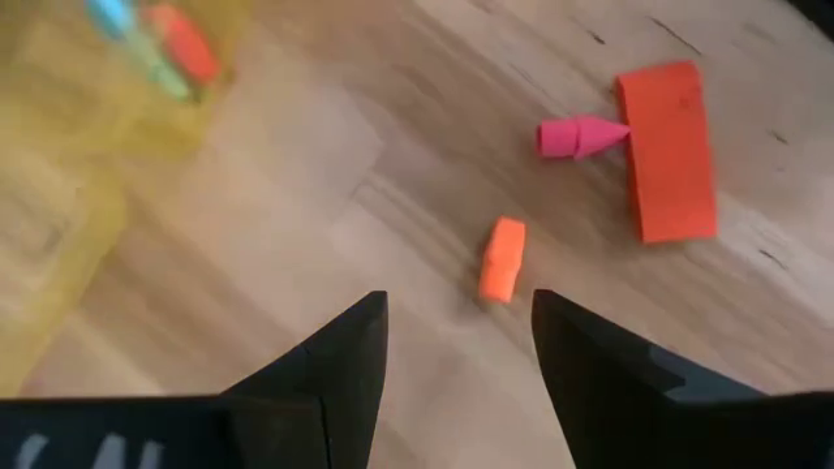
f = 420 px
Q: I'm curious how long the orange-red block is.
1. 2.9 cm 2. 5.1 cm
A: 2
